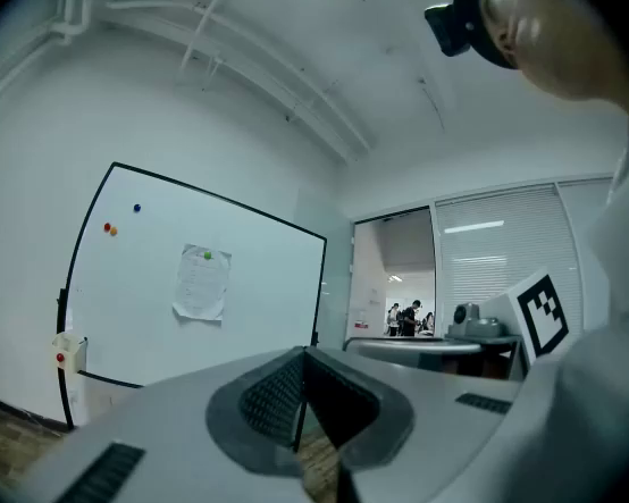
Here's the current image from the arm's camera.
(1) How far back from the lens is the surface at (283,147)? Measure in metres.
Solution: 1.8 m
(2) At what distance from the camera does the surface at (377,221) appear? Measure in metres.
Solution: 2.1 m
(3) Tell me the distance from the viewpoint to the surface at (291,185). Measure in metres.
Solution: 1.8 m
(4) Estimate depth: the surface at (336,217). Measure in metres.
Solution: 1.9 m
(5) If I drew a straight line from the surface at (261,187) to the surface at (283,147), how long would it be? Measure in metres.
Solution: 0.7 m
(6) Out of the surface at (261,187) and the surface at (290,127), which one is the farther away?
Solution: the surface at (290,127)
(7) Checking: how far is the surface at (386,319) from the surface at (291,185)? Measure in metres.
Solution: 1.9 m
(8) how far away is the surface at (386,319) from the camera in this shot
Measure in metres.
Solution: 1.9 m
